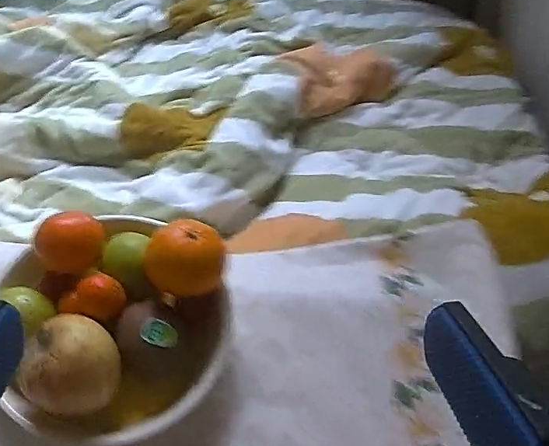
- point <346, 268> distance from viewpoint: 416 mm
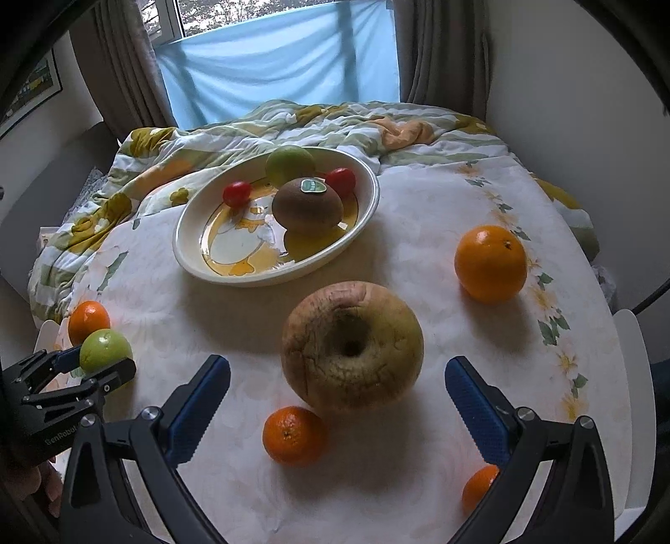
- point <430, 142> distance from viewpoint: 697 mm
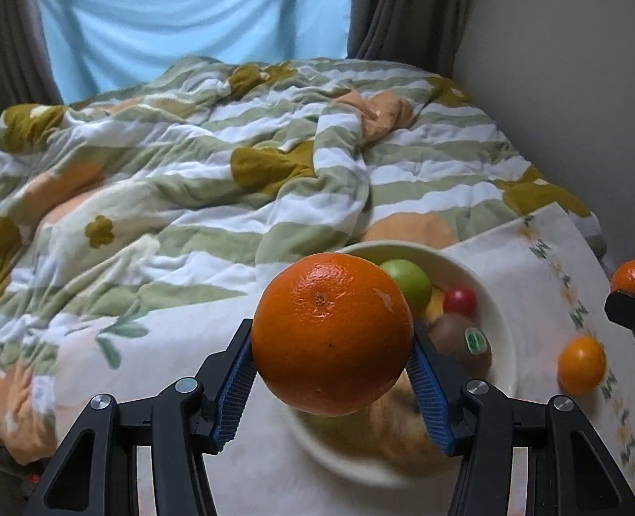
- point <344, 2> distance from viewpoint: 984 mm
